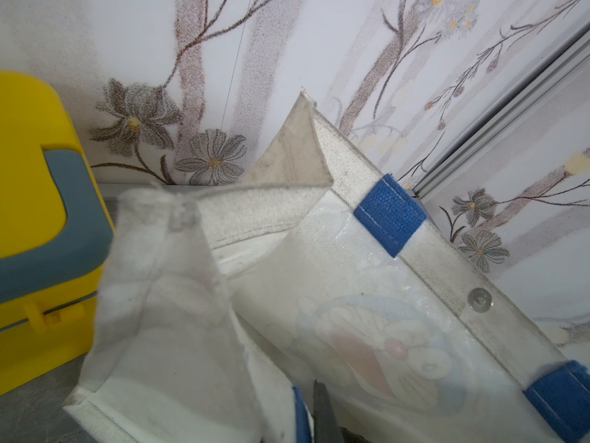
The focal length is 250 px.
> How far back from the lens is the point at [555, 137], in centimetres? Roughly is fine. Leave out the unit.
47
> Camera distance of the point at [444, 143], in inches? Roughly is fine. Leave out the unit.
24
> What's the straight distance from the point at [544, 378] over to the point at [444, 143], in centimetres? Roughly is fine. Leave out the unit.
58
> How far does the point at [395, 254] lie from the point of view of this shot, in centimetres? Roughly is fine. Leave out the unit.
16
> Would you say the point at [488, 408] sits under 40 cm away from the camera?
Yep
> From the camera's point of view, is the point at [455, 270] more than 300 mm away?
Nope
